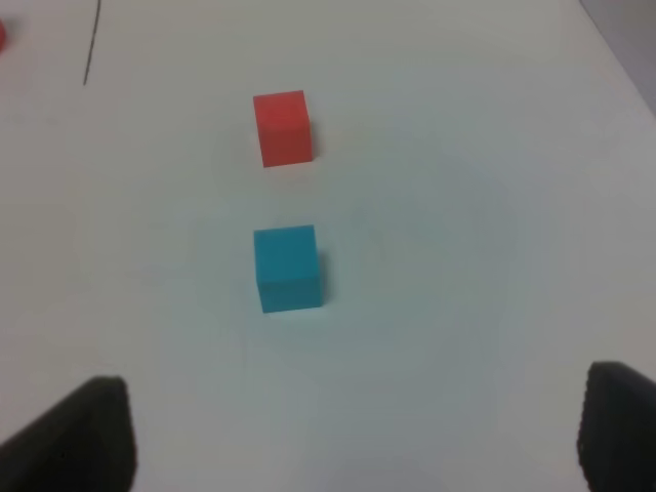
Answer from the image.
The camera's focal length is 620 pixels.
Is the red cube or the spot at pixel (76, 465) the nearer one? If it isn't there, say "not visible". The spot at pixel (76, 465).
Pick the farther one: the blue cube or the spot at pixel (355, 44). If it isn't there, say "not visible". The spot at pixel (355, 44).
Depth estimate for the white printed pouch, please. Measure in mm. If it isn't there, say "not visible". not visible
